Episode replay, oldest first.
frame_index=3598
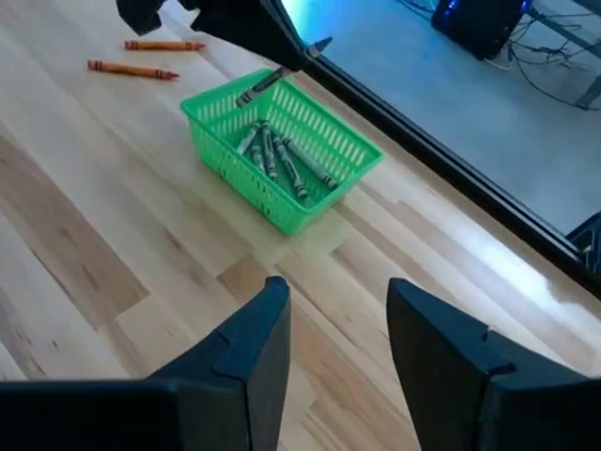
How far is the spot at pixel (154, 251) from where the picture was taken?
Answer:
Seen from the camera, the spot at pixel (154, 251) lies at a depth of 32.1 cm.
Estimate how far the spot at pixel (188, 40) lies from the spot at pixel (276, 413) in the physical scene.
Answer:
The spot at pixel (188, 40) lies at a distance from the spot at pixel (276, 413) of about 51.5 cm.
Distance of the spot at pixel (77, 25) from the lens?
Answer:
The camera sees the spot at pixel (77, 25) at a depth of 46.8 cm.
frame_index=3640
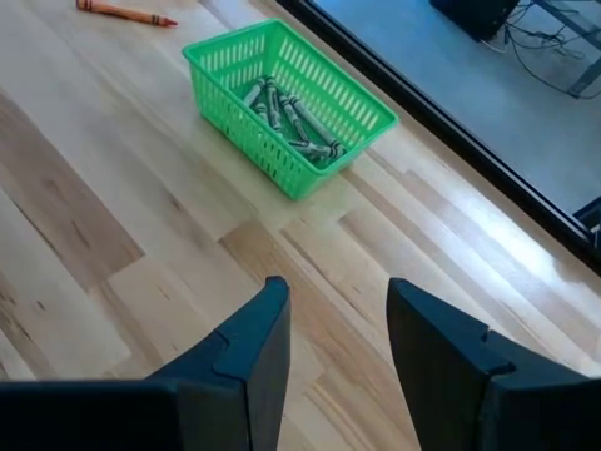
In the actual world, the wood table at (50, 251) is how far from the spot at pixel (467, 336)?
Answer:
Going straight from the wood table at (50, 251) to the spot at pixel (467, 336) covers 26.5 cm.
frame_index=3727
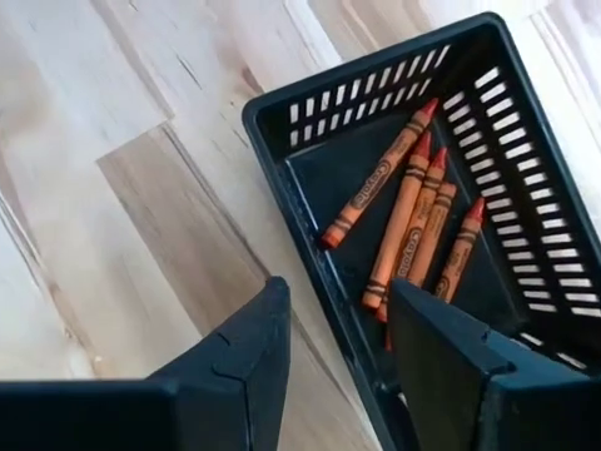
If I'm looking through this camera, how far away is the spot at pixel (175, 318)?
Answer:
The camera is separated from the spot at pixel (175, 318) by 19.6 cm.
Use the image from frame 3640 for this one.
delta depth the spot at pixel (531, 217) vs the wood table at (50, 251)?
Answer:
Depth-wise, the spot at pixel (531, 217) exceeds the wood table at (50, 251) by 15.7 cm.
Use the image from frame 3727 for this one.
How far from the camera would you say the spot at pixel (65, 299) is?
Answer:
The camera is separated from the spot at pixel (65, 299) by 19.2 cm.
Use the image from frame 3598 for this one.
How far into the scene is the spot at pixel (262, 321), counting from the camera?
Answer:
The z-distance from the camera to the spot at pixel (262, 321) is 7.7 cm.
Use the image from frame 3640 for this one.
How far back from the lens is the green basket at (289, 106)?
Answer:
The photo places the green basket at (289, 106) at a depth of 38.1 cm.
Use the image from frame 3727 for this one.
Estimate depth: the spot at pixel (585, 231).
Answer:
The spot at pixel (585, 231) lies at roughly 16.0 cm from the camera.
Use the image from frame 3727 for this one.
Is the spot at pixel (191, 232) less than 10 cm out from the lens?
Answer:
no
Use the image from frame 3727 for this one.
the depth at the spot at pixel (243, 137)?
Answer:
The range from the camera to the spot at pixel (243, 137) is 20.3 cm.
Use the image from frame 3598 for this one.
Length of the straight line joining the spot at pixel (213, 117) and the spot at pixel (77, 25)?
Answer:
The spot at pixel (77, 25) lies at a distance from the spot at pixel (213, 117) of about 23.7 cm.
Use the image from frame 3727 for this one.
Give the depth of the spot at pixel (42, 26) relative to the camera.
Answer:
Relative to the camera, the spot at pixel (42, 26) sits at a depth of 19.7 cm.
